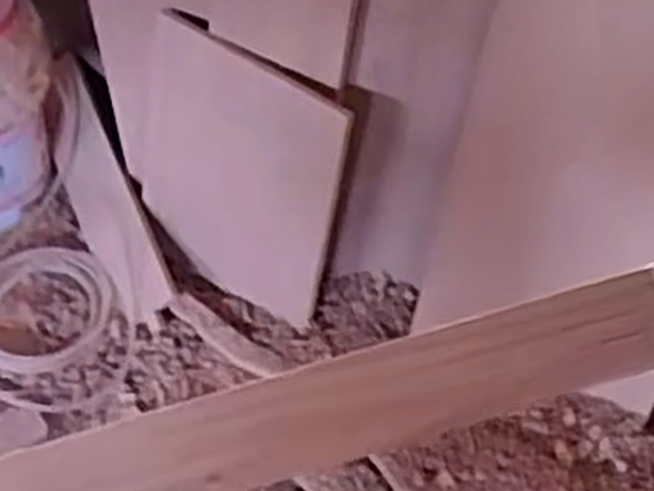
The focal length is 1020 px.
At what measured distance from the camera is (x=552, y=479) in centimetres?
140.4

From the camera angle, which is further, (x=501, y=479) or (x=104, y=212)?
(x=104, y=212)

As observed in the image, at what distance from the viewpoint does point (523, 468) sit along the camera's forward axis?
1.409 meters

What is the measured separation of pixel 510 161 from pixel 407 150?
6.12 inches

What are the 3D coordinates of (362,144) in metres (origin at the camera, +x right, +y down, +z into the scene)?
(0.055, -0.152, 1.528)

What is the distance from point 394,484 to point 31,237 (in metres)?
0.787

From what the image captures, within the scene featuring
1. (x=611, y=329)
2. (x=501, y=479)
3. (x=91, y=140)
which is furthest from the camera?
(x=91, y=140)

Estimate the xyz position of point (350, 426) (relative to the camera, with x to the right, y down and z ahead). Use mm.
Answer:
(10, 69, 397)

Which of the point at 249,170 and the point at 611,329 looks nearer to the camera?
the point at 611,329

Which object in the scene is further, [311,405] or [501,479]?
[501,479]

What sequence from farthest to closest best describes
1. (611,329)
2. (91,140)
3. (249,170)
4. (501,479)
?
(91,140) → (249,170) → (501,479) → (611,329)

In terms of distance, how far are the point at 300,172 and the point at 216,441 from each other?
119.4cm

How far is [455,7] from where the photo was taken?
4.506ft

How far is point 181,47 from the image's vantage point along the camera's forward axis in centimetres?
159.8

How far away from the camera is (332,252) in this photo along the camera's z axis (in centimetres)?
160.7

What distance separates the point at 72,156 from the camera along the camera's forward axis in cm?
183.9

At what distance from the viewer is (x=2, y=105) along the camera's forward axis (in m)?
1.613

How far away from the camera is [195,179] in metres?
1.712

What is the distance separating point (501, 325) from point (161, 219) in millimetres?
1433

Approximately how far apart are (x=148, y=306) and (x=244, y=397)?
127.1cm

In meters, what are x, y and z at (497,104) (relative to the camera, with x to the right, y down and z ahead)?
(0.244, -0.202, 1.434)

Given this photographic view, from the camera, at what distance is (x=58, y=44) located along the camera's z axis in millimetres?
1895

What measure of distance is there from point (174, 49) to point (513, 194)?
576 mm
